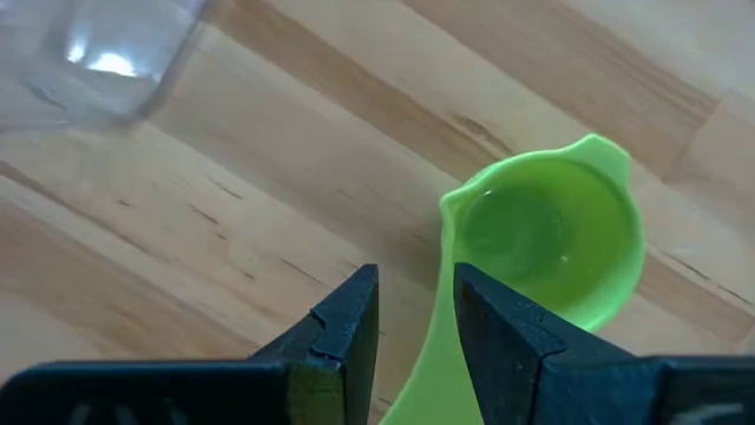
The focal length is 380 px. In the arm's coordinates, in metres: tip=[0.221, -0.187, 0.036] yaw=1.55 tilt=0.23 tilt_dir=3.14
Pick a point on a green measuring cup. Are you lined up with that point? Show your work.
Green measuring cup: at (544, 223)
Going straight down, the gripper lands at: (411, 244)
Gap right in the picture ≈ 0.053 m
Gap up in the picture ≈ 0.009 m
Picture right, in the arm's axes = (cos(yaw), sin(yaw)) = (cos(1.55), sin(1.55)) = (0.021, 1.000)
Picture up, in the arm's axes = (-sin(yaw), cos(yaw)) = (-1.000, 0.021)
Move = gap right * picture right + gap up * picture up = 0.053 * (0.021, 1.000) + 0.009 * (-1.000, 0.021) = (-0.008, 0.053) m
Target = tip + move = (0.221, -0.187) + (-0.008, 0.053) = (0.213, -0.134) m
Length of the move = sqrt((-0.008)^2 + 0.053^2) = 0.054 m
Lined up (within 0.02 m)? 0.054 >= 0.02, so no
